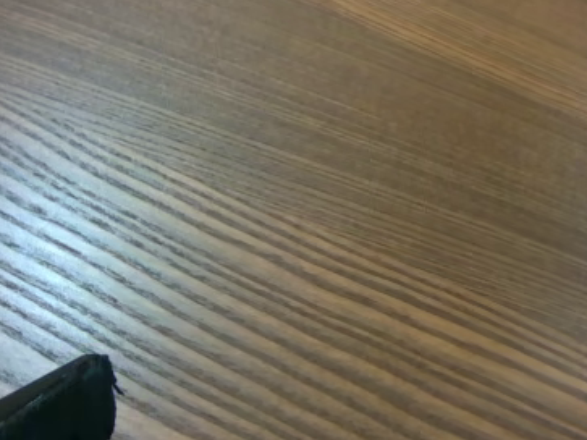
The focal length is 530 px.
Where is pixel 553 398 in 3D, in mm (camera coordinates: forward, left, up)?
(191, -99, -69)

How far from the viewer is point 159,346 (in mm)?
187

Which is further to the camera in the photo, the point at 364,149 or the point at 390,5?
the point at 390,5

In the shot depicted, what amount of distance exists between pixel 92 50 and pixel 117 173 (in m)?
0.064

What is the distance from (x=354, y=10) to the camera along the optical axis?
271mm

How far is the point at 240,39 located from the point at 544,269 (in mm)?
175

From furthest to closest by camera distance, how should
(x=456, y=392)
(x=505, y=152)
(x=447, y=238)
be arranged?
1. (x=505, y=152)
2. (x=447, y=238)
3. (x=456, y=392)

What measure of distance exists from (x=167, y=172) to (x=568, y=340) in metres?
0.175

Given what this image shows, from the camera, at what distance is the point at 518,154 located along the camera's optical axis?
9.47 inches

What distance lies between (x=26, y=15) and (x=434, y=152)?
0.191 metres

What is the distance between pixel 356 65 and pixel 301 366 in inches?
5.74

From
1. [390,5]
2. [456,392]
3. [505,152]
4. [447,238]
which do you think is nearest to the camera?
[456,392]

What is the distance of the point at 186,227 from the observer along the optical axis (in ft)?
0.681

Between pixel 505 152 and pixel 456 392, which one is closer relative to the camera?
pixel 456 392

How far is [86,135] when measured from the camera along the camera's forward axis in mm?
221

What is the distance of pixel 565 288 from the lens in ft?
0.695

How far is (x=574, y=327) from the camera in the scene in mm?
204

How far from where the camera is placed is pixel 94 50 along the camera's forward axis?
23.9 centimetres

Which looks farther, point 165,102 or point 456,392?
point 165,102

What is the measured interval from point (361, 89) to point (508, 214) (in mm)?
90

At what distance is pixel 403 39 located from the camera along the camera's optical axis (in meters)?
0.266

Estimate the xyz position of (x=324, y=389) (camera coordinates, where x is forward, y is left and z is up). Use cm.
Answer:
(18.6, -1.1, -5.9)

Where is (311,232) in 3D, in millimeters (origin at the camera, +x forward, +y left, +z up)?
(212, -8, -5)
